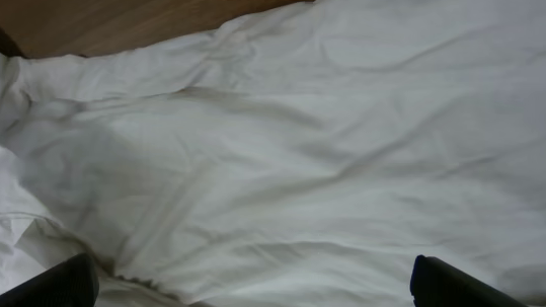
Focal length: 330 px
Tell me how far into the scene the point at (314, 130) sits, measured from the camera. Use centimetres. Close to 22.8 cm.
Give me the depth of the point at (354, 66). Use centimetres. About 21.2 cm.
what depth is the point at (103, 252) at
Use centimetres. I'd say 32.5 cm.
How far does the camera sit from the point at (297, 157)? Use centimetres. Somewhere near 23.6 cm.
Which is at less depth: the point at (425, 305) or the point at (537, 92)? The point at (425, 305).
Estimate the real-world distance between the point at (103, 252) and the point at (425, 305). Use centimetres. 32.2 cm or so.
